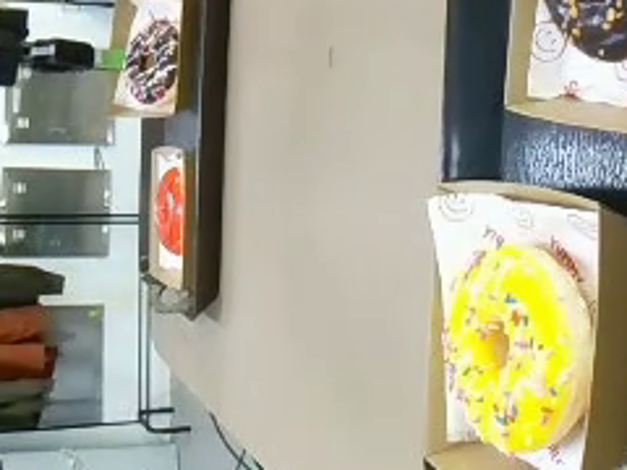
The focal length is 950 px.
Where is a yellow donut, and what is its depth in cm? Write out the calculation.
Location: (521, 330)
Opposite edges: (518, 246), (518, 450)
Size in the image = 450 - 246 = 204 px
True size ≈ 8.9 cm
Distance from the camera = focal length × true size / size in the image = 950 × 8.9 / 204 = 41.4 cm
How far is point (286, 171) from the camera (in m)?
0.77
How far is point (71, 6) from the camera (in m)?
4.35
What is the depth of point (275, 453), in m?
0.80
